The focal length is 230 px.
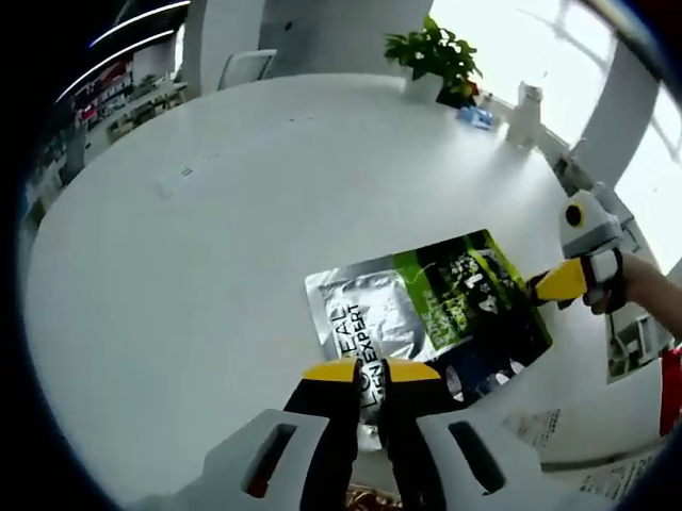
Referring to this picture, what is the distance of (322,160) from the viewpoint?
24.4cm

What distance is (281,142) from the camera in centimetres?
26.2

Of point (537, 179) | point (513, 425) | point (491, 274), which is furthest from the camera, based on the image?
point (537, 179)

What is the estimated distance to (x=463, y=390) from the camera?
0.381 ft

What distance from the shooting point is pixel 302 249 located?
16.3 centimetres

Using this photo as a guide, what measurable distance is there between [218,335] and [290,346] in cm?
4.7

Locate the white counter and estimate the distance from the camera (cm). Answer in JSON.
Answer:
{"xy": [192, 245], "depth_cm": 14.5}

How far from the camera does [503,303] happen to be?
0.16 meters

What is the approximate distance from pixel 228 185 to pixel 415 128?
0.37m

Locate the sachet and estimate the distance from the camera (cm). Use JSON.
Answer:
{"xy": [426, 314], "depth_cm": 14.5}

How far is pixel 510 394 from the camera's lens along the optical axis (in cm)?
11.8

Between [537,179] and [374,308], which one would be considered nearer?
[374,308]

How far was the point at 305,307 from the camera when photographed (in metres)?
0.14

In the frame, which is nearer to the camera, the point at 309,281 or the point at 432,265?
the point at 309,281

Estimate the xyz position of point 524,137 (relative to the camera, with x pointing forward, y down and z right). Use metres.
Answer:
(0.571, -0.451, 0.591)

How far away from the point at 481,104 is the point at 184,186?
5.235ft

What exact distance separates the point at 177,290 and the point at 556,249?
0.45m

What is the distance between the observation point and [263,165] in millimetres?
222

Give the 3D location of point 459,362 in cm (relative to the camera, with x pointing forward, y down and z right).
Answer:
(12.7, 6.6, 6.3)
